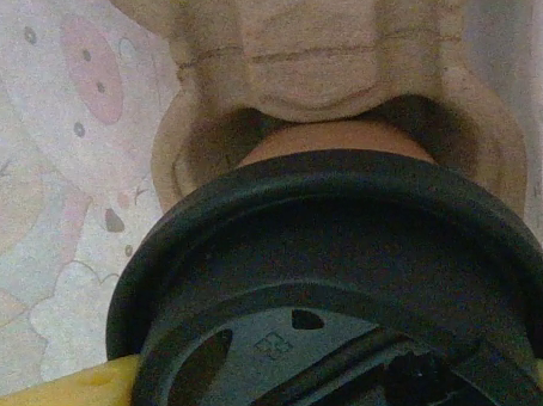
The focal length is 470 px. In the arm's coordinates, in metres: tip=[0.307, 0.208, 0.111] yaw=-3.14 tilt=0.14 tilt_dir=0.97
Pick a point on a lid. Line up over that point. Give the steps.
Lid: at (333, 321)
Going straight down, the gripper lands at: (336, 381)
Gap right in the image ≈ 0.000 m
Gap up in the image ≈ 0.028 m
Image right, in the arm's axes = (cos(yaw), sin(yaw)) = (cos(-3.14), sin(-3.14)) = (-1.000, -0.002)
Image up, in the arm's axes = (-sin(yaw), cos(yaw)) = (0.002, -1.000)
Move = gap right * image right + gap up * image up = 0.000 * (-1.000, -0.002) + 0.028 * (0.002, -1.000) = (0.000, -0.028) m
Target = tip + move = (0.307, 0.208) + (0.000, -0.028) = (0.307, 0.180) m
Length of the move = sqrt(0.000^2 + (-0.028)^2) = 0.028 m
Already lined up (within 0.02 m)? 0.028 >= 0.02, so no
